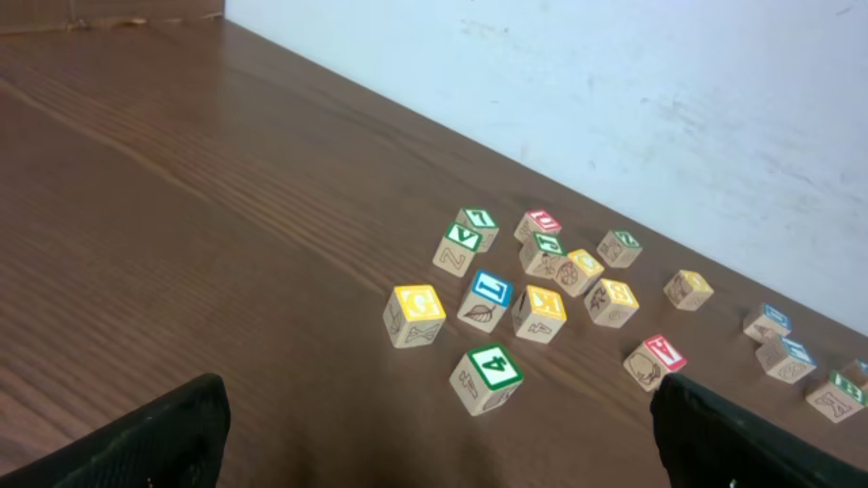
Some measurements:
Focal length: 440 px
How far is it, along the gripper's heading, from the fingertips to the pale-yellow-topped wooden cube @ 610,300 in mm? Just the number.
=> 250
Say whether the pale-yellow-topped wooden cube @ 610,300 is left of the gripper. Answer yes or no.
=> No.
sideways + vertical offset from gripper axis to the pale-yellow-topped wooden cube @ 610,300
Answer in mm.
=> right: 151, then down: 139
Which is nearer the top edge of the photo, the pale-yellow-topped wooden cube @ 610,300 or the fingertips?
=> The pale-yellow-topped wooden cube @ 610,300.
